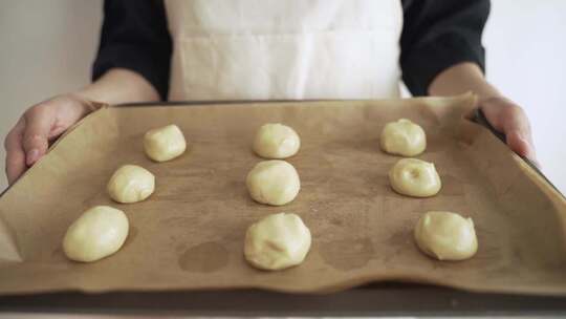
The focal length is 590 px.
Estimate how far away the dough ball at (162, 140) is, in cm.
58.8
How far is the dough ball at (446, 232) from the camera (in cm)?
46.6
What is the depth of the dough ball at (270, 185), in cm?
52.9
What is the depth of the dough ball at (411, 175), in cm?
53.2
